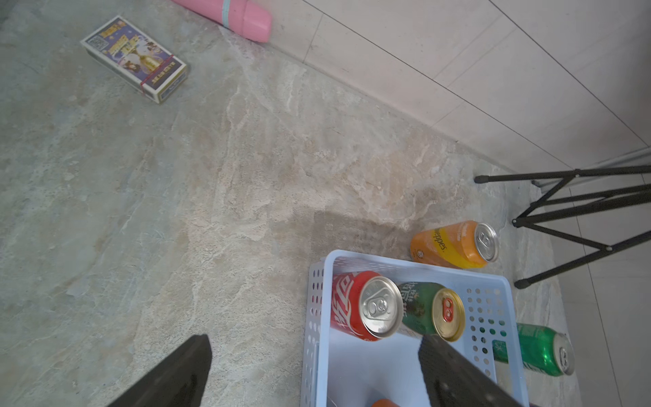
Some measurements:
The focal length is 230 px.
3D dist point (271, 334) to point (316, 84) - 37.2 cm
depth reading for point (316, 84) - 39.6 cm
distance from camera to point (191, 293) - 25.4 cm
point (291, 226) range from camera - 31.9 cm
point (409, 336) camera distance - 35.8 cm
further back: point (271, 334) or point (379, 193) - Point (379, 193)
